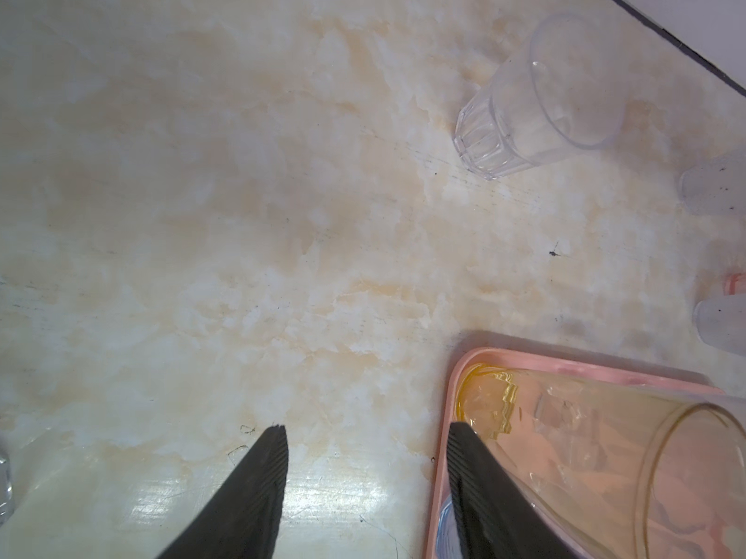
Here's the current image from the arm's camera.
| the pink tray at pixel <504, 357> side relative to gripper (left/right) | right |
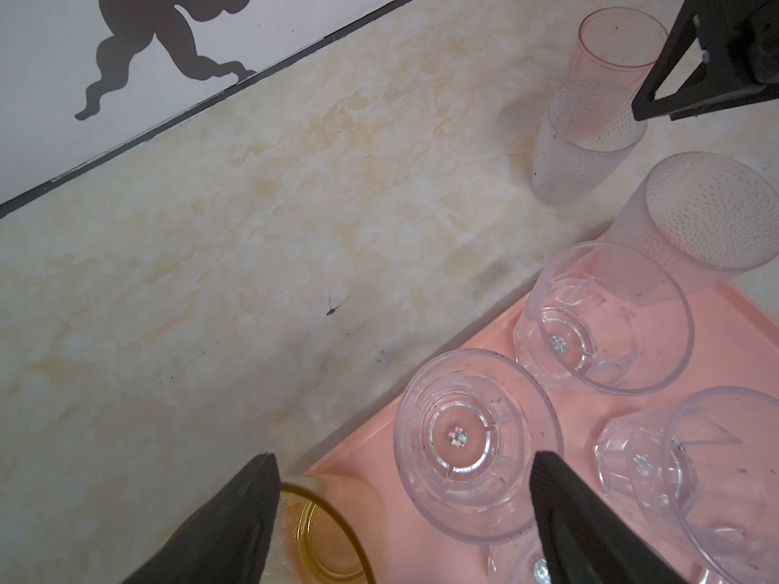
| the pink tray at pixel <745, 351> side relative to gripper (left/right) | right |
